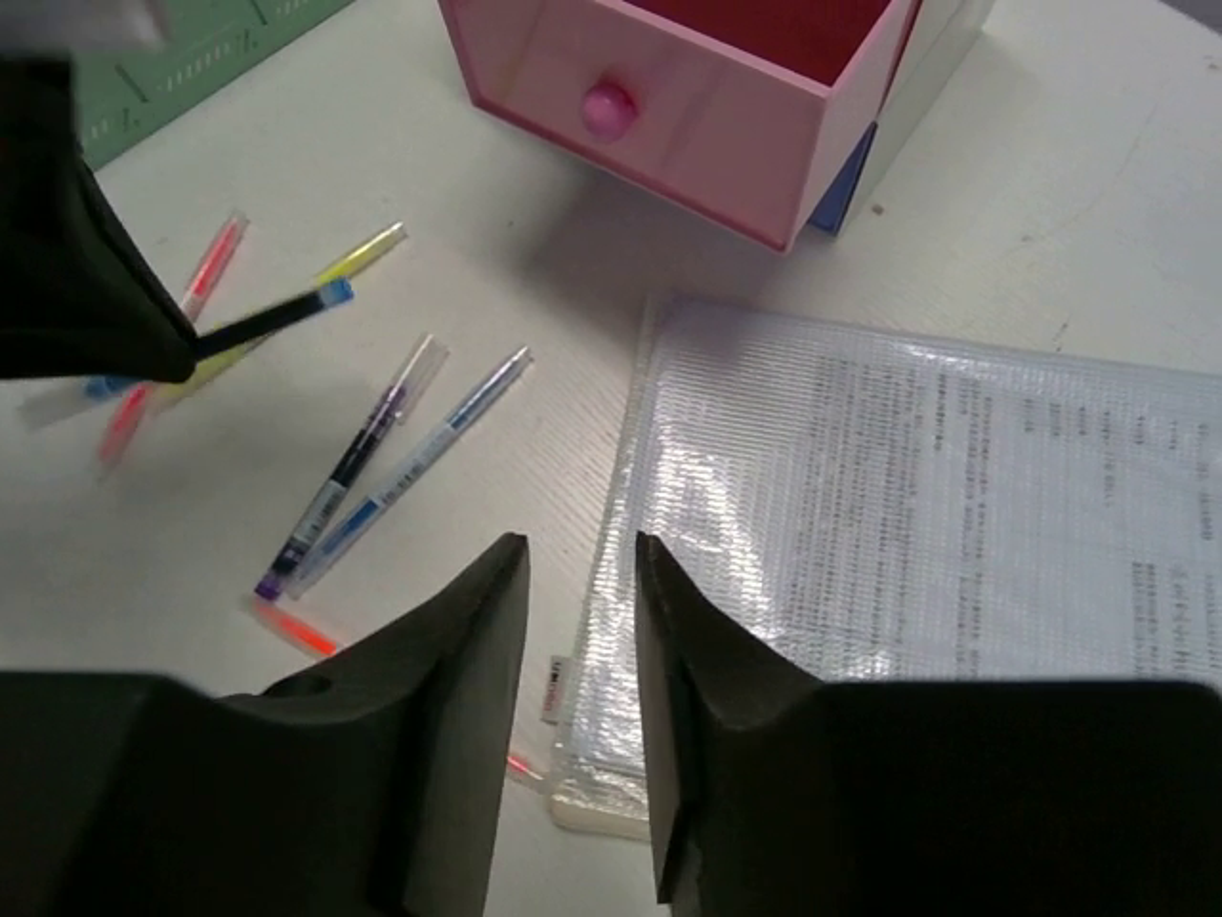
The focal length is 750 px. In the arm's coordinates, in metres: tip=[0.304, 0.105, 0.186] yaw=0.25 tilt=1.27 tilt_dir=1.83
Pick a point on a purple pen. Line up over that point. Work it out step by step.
Purple pen: at (413, 377)
Where the gripper would land: (614, 664)
Offset right in the image ≈ -0.098 m
Offset up in the image ≈ 0.134 m
Image right, in the arm's axes = (cos(yaw), sin(yaw)) = (cos(0.25), sin(0.25)) = (0.969, 0.247)
Image up, in the arm's axes = (-sin(yaw), cos(yaw)) = (-0.247, 0.969)
Move = offset right × image right + offset up × image up = -0.098 × (0.969, 0.247) + 0.134 × (-0.247, 0.969) = (-0.128, 0.106) m
New position = tip + move = (0.304, 0.105) + (-0.128, 0.106) = (0.176, 0.211) m
Length of the move = √((-0.128)² + 0.106²) = 0.166 m
Lined up before the move (within 0.02 m)? 0.166 ≥ 0.02, so no
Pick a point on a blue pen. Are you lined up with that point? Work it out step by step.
Blue pen: at (493, 386)
Where the gripper would land: (614, 664)
Offset right in the image ≈ -0.058 m
Offset up in the image ≈ 0.127 m
Image right, in the arm's axes = (cos(yaw), sin(yaw)) = (cos(0.25), sin(0.25)) = (0.969, 0.247)
Image up, in the arm's axes = (-sin(yaw), cos(yaw)) = (-0.247, 0.969)
Move = offset right × image right + offset up × image up = -0.058 × (0.969, 0.247) + 0.127 × (-0.247, 0.969) = (-0.088, 0.109) m
New position = tip + move = (0.304, 0.105) + (-0.088, 0.109) = (0.216, 0.214) m
Length of the move = √((-0.088)² + 0.109²) = 0.140 m
Lined up (within 0.02 m)? 0.140 ≥ 0.02, so no
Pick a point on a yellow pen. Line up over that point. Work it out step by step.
Yellow pen: at (371, 249)
Where the gripper would land: (614, 664)
Offset right in the image ≈ -0.127 m
Offset up in the image ≈ 0.209 m
Image right, in the arm's axes = (cos(yaw), sin(yaw)) = (cos(0.25), sin(0.25)) = (0.969, 0.247)
Image up, in the arm's axes = (-sin(yaw), cos(yaw)) = (-0.247, 0.969)
Move = offset right × image right + offset up × image up = -0.127 × (0.969, 0.247) + 0.209 × (-0.247, 0.969) = (-0.175, 0.171) m
New position = tip + move = (0.304, 0.105) + (-0.175, 0.171) = (0.129, 0.276) m
Length of the move = √((-0.175)² + 0.171²) = 0.245 m
Lined up before the move (within 0.02 m)? 0.245 ≥ 0.02, so no
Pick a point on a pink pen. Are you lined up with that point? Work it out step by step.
Pink pen: at (125, 421)
Where the gripper would land: (614, 664)
Offset right in the image ≈ -0.239 m
Offset up in the image ≈ 0.115 m
Image right, in the arm's axes = (cos(yaw), sin(yaw)) = (cos(0.25), sin(0.25)) = (0.969, 0.247)
Image up, in the arm's axes = (-sin(yaw), cos(yaw)) = (-0.247, 0.969)
Move = offset right × image right + offset up × image up = -0.239 × (0.969, 0.247) + 0.115 × (-0.247, 0.969) = (-0.260, 0.052) m
New position = tip + move = (0.304, 0.105) + (-0.260, 0.052) = (0.044, 0.157) m
Length of the move = √((-0.260)² + 0.052²) = 0.265 m
Lined up (within 0.02 m)? 0.265 ≥ 0.02, so no
